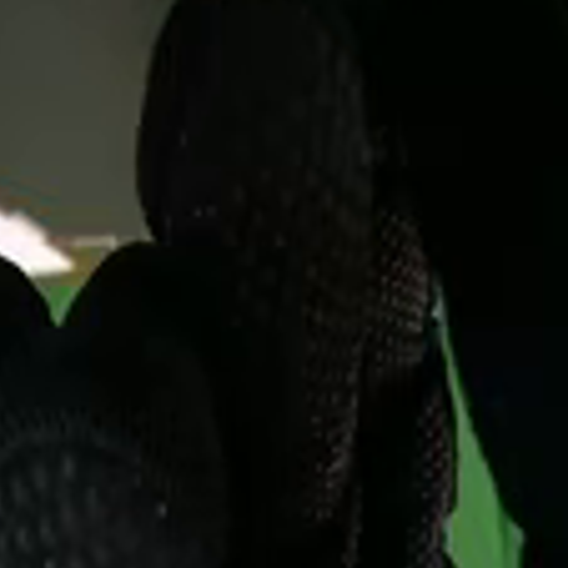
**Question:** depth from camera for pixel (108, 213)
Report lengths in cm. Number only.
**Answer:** 27.6

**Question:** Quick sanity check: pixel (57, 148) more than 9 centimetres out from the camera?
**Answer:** Yes.

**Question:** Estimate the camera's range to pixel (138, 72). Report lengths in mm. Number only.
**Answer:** 158

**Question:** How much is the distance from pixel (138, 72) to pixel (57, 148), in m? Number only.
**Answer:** 0.057

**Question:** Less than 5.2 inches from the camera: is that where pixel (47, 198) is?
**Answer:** No.

